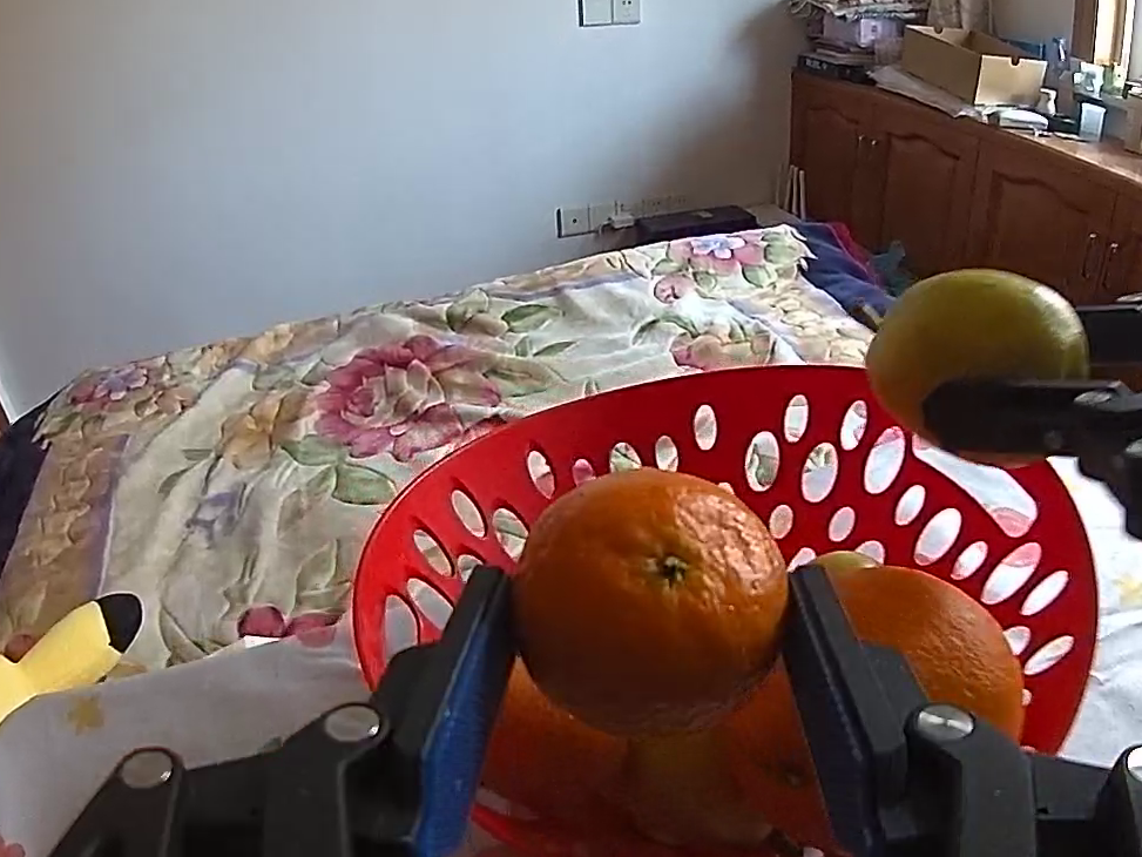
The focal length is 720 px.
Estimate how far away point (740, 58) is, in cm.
195.2
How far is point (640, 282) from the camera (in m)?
1.22
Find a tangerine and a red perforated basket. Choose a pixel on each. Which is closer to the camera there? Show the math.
Tangerine: at (648, 577), depth ≈ 10.1 cm
Red perforated basket: at (805, 444), depth ≈ 32.1 cm
Compare the depths: 10.1 < 32.1
Answer: tangerine
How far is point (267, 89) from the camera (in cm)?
149.3
